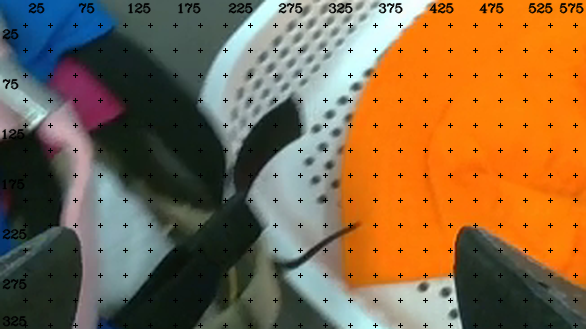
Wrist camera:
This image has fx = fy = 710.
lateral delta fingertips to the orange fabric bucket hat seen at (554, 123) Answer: 6.1 inches to the right
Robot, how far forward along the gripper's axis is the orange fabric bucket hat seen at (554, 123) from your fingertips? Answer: Around 7.1 inches
